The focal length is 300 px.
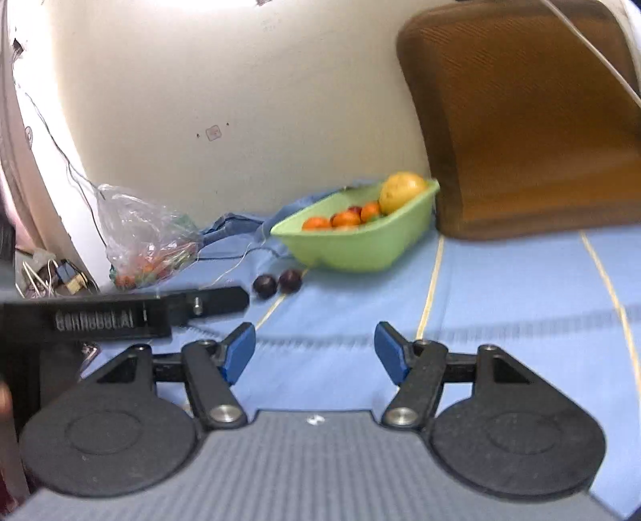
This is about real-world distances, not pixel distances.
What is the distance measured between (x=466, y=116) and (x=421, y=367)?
1.098ft

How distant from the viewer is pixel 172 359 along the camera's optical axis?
0.264 feet

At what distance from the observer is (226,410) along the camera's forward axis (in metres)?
0.059

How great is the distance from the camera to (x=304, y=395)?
0.664ft

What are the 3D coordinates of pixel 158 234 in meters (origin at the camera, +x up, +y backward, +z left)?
(0.049, -0.534, 0.315)

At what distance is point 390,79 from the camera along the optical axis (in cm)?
33.1

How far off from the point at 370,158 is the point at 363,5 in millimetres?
227

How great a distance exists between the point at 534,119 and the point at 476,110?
78 mm

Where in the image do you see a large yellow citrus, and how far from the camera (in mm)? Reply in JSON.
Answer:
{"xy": [402, 191], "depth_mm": 343}

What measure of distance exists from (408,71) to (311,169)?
21.0cm

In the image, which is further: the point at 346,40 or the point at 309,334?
the point at 346,40

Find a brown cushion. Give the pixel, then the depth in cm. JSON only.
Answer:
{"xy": [529, 120], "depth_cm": 26.2}

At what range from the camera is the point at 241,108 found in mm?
435

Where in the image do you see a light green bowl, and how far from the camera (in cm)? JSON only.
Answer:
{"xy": [361, 245], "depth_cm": 29.8}

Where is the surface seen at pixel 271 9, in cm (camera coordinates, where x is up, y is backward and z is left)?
(37.4, -32.7, 6.7)

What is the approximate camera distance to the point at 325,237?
0.316 metres

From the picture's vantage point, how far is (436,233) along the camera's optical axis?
33.6cm

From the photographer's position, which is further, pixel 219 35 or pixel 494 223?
pixel 219 35

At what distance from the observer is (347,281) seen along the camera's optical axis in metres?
0.312

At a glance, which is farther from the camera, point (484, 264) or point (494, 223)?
point (494, 223)
